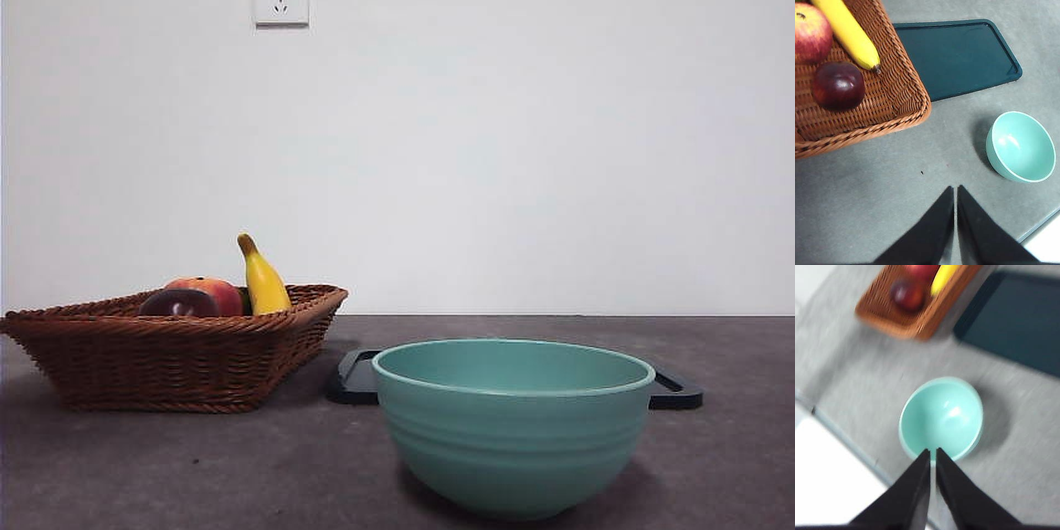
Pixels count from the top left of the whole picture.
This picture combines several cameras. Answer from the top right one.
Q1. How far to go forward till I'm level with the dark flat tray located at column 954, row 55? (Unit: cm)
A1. about 40.7 centimeters

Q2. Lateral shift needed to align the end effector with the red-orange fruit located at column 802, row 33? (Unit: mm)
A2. left 184 millimeters

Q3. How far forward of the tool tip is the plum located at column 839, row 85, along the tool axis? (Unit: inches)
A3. about 7.7 inches

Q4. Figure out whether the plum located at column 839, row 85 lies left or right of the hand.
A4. left

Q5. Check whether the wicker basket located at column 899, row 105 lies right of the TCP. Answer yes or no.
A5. no

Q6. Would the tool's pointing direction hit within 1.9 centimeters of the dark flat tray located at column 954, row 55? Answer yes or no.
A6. no

